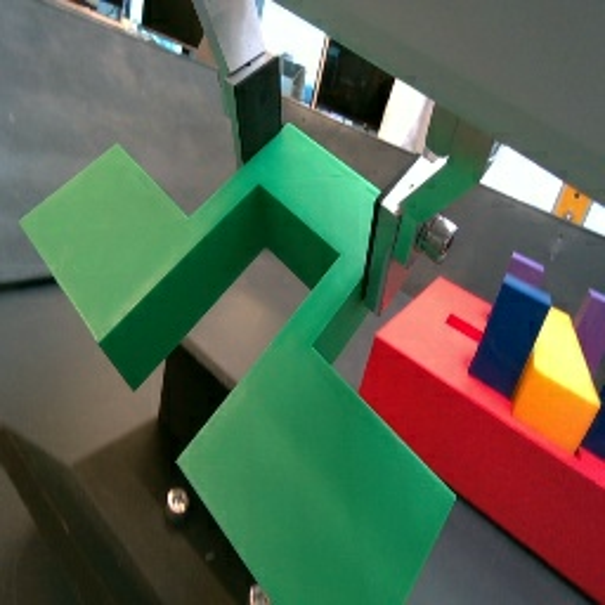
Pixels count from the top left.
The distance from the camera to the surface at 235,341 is 12.3 inches.
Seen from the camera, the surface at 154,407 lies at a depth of 8.9 inches.
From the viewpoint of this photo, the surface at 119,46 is 15.7 inches away.
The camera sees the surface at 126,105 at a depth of 15.2 inches.
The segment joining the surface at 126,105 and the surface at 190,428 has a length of 12.0 inches.
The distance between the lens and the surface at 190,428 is 7.8 inches.
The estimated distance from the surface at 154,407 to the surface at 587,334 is 14.7 inches.
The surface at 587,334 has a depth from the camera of 13.2 inches.
